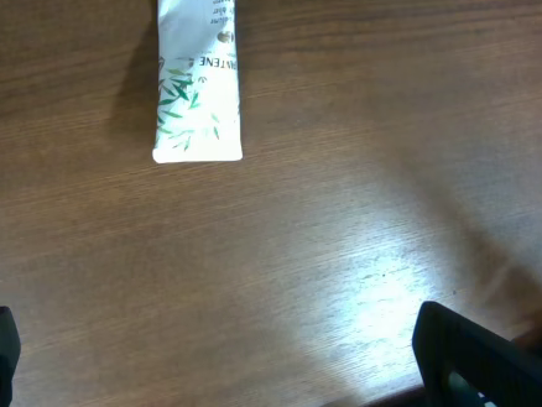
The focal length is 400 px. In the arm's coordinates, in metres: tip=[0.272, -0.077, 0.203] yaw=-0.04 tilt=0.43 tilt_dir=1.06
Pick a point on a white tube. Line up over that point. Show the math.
White tube: pixel (199, 90)
Going straight down, the gripper lands at: (160, 207)
Gap right in the image ~ 0.023 m
Gap up in the image ~ 0.082 m
Image right, in the arm's axes = (cos(yaw), sin(yaw)) = (cos(-0.04), sin(-0.04)) = (0.999, -0.040)
Image up, in the arm's axes = (-sin(yaw), cos(yaw)) = (0.040, 0.999)
Move = gap right * image right + gap up * image up = 0.023 * (0.999, -0.040) + 0.082 * (0.040, 0.999) = (0.026, 0.081) m
Goal = tip + move = (0.272, -0.077) + (0.026, 0.081) = (0.298, 0.004) m
Length of the move = sqrt(0.026**2 + 0.081**2) = 0.085 m
Lined up before the move (within 0.02 m)? 0.085 >= 0.02, so no
